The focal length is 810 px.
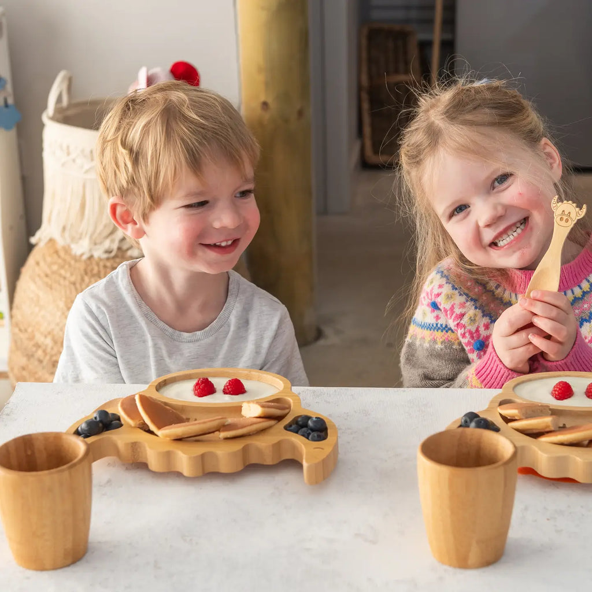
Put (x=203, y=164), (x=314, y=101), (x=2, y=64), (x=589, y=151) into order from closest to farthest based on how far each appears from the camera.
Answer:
(x=203, y=164), (x=2, y=64), (x=314, y=101), (x=589, y=151)

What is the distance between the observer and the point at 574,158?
15.4 feet

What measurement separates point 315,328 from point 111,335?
159 cm

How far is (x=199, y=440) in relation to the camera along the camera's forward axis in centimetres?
79

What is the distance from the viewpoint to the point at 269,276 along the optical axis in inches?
101

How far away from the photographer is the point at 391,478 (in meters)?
0.77

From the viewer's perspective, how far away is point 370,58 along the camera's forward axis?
16.8ft

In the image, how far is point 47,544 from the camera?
2.07 ft

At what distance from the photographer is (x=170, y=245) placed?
118 cm

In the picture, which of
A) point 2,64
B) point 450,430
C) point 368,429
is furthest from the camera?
point 2,64

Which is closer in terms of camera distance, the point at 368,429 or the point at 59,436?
the point at 59,436

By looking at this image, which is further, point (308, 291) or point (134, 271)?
point (308, 291)

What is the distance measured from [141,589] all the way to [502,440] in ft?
0.99

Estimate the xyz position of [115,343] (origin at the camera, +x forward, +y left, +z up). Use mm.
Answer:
(1250, 276, -73)

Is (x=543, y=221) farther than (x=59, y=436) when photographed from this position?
Yes

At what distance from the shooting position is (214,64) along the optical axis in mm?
2385

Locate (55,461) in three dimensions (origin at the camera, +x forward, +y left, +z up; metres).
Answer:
(0.68, 0.20, -0.14)

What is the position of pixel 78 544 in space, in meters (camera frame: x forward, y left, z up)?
(0.65, 0.17, -0.20)

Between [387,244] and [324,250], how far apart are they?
0.32 meters

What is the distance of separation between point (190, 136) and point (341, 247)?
2669 mm

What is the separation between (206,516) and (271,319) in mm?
637

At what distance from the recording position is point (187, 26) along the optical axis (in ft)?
7.74

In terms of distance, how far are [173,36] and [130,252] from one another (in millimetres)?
702
